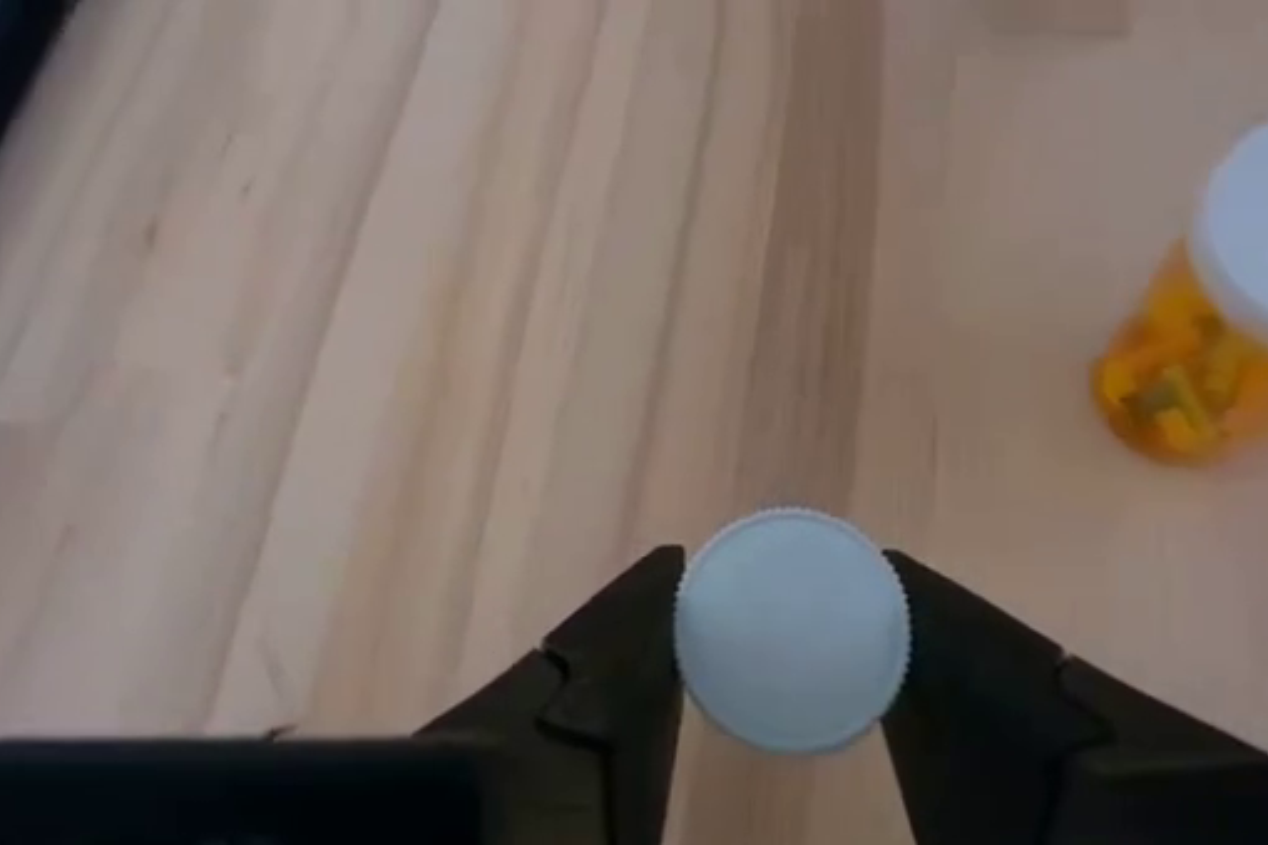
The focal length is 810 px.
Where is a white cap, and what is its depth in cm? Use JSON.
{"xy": [791, 625], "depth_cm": 9.2}
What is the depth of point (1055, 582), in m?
0.178
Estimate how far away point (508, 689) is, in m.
0.067
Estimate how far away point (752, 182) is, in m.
0.222
